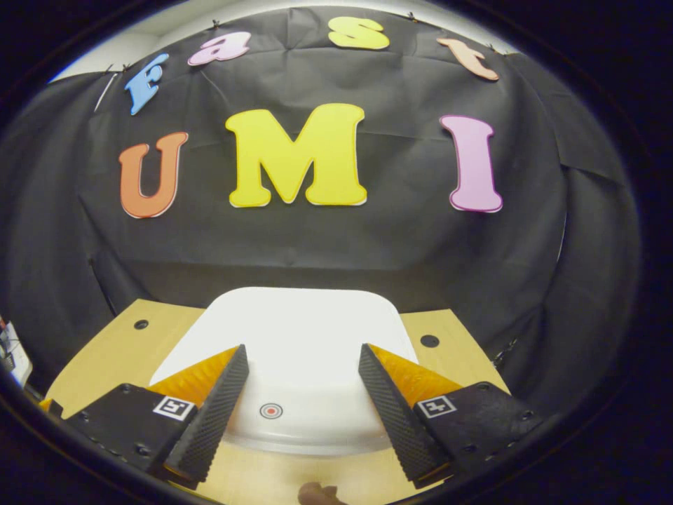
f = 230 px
Compute the depth of the spot at pixel (x=254, y=237) in camera coordinates.
(A) 12.5 inches (B) 22.2 inches
Answer: B
How far into the scene is the spot at pixel (x=364, y=159), counting from the camera?
(A) 19.7 inches (B) 10.8 inches (C) 64.9 inches (D) 35.7 inches
Answer: A
What distance separates the spot at pixel (x=292, y=198) from the camera?
(A) 20.9 inches (B) 43.4 inches
Answer: A
